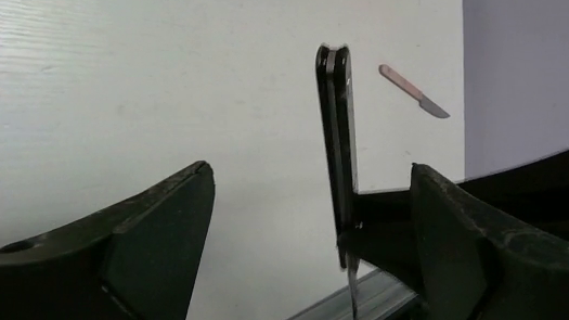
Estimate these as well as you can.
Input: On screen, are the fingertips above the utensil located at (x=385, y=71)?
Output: No.
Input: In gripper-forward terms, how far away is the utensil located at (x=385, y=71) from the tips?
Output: 32.2 centimetres.
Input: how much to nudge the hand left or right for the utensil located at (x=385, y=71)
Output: 8.0 centimetres right.
